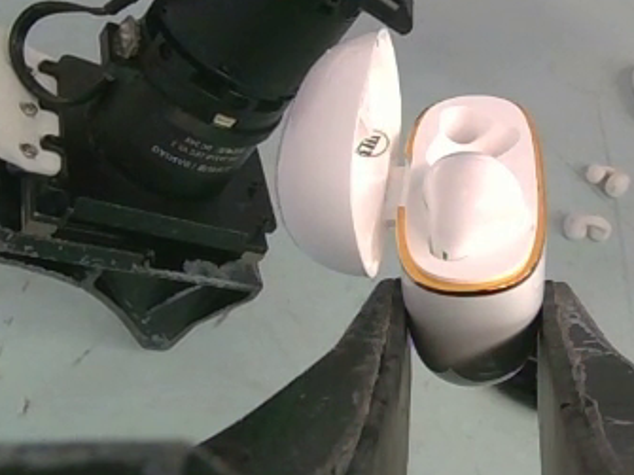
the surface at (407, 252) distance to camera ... 11.8 centimetres
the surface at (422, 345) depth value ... 12.5 centimetres
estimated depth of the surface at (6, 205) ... 29.6 centimetres
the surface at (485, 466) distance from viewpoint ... 37.3 centimetres
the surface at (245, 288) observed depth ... 34.7 centimetres
